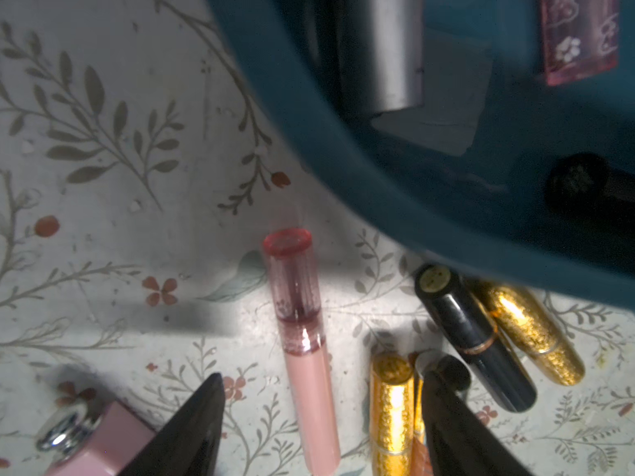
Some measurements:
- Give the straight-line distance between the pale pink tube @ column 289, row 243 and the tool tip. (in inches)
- Approximately 1.9 inches.
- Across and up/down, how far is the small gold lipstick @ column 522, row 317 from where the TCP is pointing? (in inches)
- Right: 3.2 inches, then up: 0.4 inches.
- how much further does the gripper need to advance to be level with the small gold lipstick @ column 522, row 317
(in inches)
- Approximately 0.8 inches.
